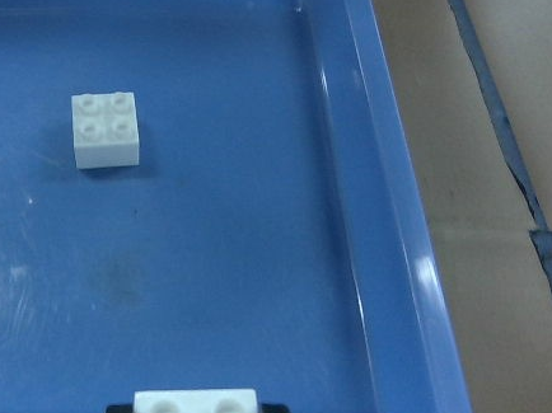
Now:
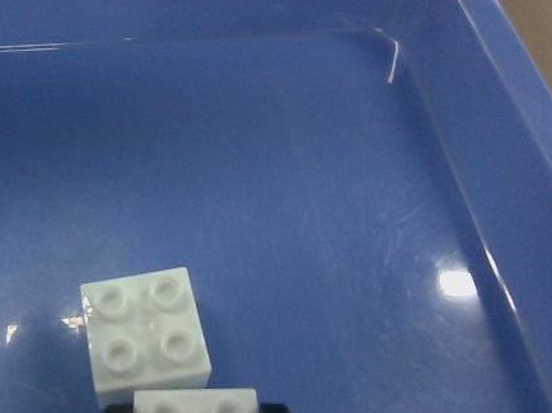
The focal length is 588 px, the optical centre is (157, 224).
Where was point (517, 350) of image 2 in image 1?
[327, 164]
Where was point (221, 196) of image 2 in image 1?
[168, 67]
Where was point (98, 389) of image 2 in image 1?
[76, 145]
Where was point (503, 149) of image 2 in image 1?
[342, 49]
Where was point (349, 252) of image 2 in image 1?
[239, 104]
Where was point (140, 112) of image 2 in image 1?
[124, 15]
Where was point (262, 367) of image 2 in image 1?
[174, 158]
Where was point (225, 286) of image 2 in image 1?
[160, 115]
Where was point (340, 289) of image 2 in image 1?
[229, 123]
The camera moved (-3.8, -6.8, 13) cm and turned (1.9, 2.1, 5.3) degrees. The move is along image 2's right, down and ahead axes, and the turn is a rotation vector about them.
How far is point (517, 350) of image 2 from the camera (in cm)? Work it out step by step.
Match in image 1: (327, 164)
Lens distortion: small
Corrected for the turn = (327, 164) rotated by (-1.9, -2.1, -5.3) degrees = (298, 170)
Shift in x = 298 - 517 = -219 px
Pixels from centre = 298 - 157 = 141 px
Depth = (focal length * move right - pixels from centre * move ahead) / shift = (588 * (-3.8) - 141 * 13) / (-219) = (-2234.4 - 1833) / (-219) = -4067.4 / (-219) = 18.6 cm
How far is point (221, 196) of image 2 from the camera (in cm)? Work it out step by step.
Match in image 1: (168, 67)
Lens distortion: small
Corrected for the turn = (168, 67) rotated by (-1.9, -2.1, -5.3) degrees = (133, 88)
Shift in y = 88 - 196 = -108 px
Pixels from centre = 88 - 224 = -136 px
Depth = (focal length * move down - pixels from centre * move ahead) / shift = (588 * (-6.8) - (-136) * 13) / (-108) = (-3998.4 - (-1768)) / (-108) = -2230.4 / (-108) = 20.7 cm
